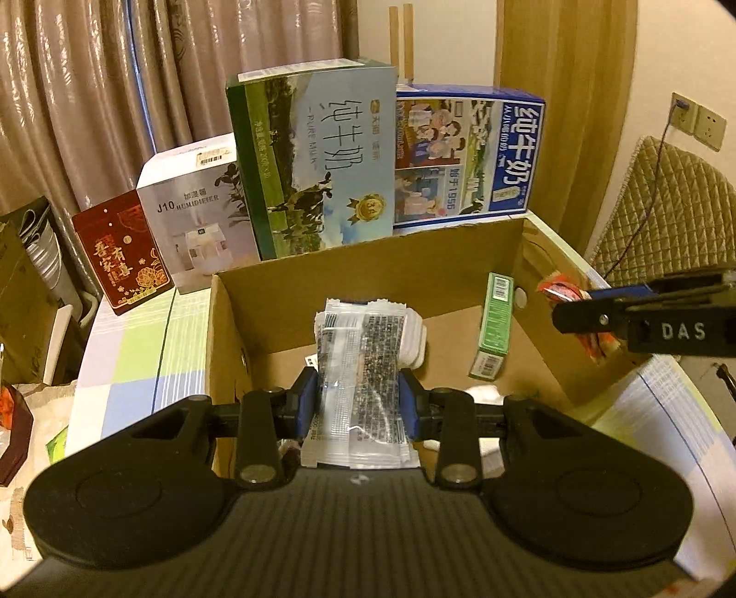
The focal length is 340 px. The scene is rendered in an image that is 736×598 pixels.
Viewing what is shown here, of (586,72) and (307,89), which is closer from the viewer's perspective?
(307,89)

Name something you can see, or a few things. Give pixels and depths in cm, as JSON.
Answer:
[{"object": "open brown cardboard box", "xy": [368, 257], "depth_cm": 32.8}, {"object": "checked table", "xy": [138, 349], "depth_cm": 39.0}]

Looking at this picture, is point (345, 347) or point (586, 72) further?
point (586, 72)

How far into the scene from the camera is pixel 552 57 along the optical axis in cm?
49.3

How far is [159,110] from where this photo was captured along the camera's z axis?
96.3 cm

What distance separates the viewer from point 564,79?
0.535m

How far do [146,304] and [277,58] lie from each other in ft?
3.461

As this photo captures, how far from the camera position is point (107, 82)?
81.6 centimetres

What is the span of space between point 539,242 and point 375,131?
0.792 feet

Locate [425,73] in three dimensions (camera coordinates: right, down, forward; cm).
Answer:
(16.8, -54.8, 72.7)

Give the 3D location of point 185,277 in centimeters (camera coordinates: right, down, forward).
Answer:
(-24.7, -2.0, 44.7)

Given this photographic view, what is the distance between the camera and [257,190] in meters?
0.404

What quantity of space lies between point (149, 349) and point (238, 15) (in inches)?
45.04

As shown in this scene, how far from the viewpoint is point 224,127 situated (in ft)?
3.718

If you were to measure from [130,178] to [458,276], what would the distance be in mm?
1312

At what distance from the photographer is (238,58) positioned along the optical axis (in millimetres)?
972

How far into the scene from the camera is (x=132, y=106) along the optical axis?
913mm

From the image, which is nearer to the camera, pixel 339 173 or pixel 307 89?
pixel 307 89
